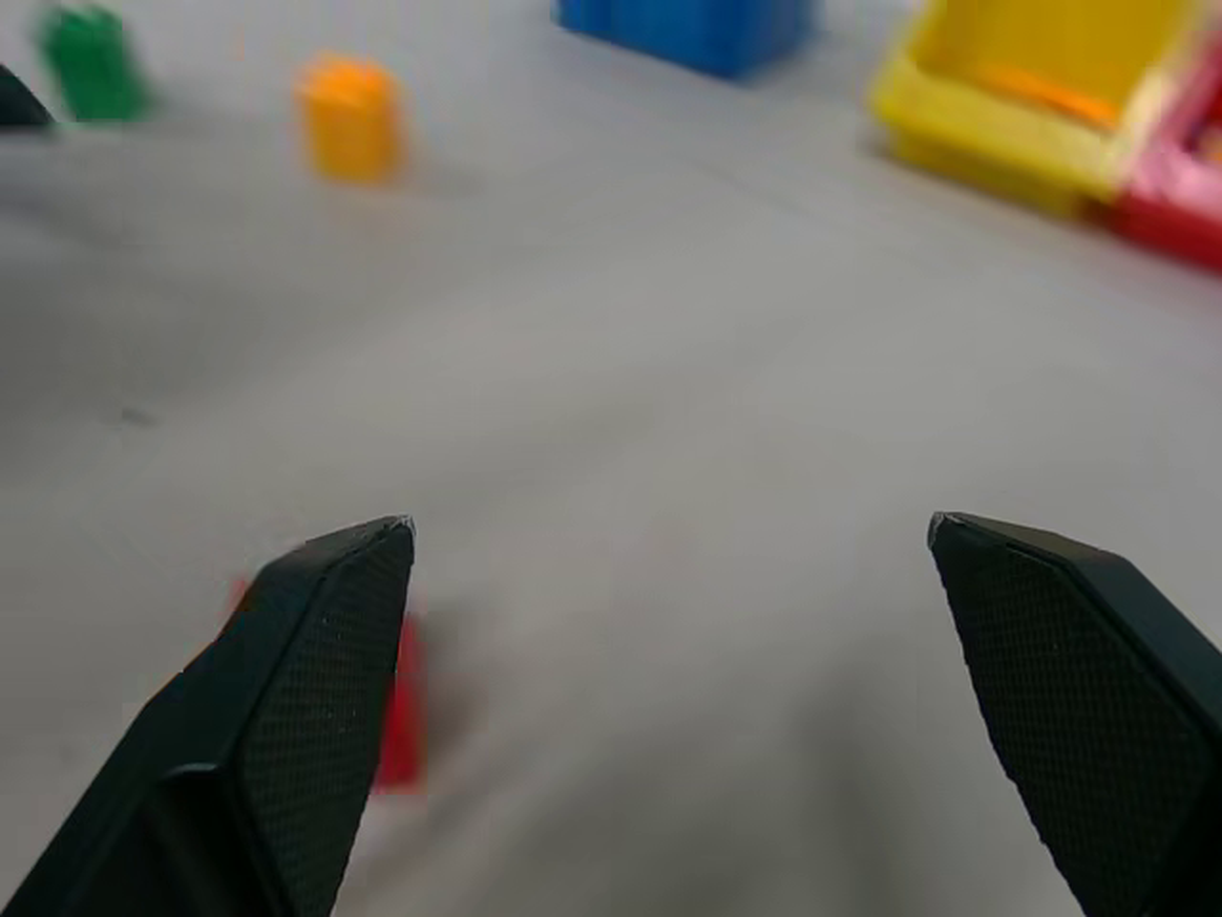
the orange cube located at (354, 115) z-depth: 30.9 cm.
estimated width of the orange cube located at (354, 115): 4.3 cm.
